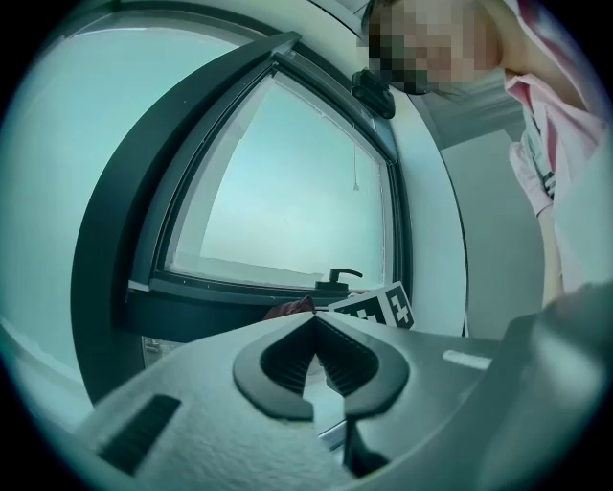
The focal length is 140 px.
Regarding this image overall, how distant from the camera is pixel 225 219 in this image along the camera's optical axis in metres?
0.281

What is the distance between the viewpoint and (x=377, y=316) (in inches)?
5.11

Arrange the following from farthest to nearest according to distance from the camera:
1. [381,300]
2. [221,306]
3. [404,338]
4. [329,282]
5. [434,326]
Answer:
[434,326] → [329,282] → [221,306] → [381,300] → [404,338]

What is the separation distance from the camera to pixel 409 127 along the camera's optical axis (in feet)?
2.413

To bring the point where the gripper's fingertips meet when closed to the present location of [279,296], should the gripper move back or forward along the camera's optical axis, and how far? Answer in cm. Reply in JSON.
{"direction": "forward", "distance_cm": 14.9}

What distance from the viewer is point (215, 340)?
0.205ft

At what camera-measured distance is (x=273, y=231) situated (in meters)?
0.346

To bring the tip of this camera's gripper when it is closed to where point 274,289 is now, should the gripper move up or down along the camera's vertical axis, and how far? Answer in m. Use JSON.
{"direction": "down", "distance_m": 0.036}

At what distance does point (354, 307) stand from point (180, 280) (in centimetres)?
24.6

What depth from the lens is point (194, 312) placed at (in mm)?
175

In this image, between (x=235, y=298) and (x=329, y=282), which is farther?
(x=329, y=282)

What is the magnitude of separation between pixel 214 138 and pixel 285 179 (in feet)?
0.677

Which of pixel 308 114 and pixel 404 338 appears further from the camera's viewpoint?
pixel 308 114

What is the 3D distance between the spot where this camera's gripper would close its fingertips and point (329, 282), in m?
0.282

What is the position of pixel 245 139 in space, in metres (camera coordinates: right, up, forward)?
(-0.174, 0.277, 0.319)

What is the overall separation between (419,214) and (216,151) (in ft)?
2.866

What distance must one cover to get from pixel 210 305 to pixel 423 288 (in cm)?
78.8

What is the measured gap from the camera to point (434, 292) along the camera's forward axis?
521 millimetres

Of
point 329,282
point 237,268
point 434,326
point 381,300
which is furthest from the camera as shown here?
point 434,326

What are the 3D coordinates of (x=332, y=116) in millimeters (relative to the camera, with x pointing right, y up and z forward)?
(99, 576, 530)

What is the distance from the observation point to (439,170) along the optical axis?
0.581m

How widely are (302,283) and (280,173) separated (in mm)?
306

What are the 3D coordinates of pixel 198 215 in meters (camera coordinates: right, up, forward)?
(-0.226, 0.057, 0.248)

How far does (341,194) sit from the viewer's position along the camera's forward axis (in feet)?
1.711

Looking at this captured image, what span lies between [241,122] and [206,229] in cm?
31.5

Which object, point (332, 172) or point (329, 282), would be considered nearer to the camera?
point (329, 282)

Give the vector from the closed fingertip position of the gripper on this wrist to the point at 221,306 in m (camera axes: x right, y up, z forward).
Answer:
(-0.150, -0.047, 0.091)
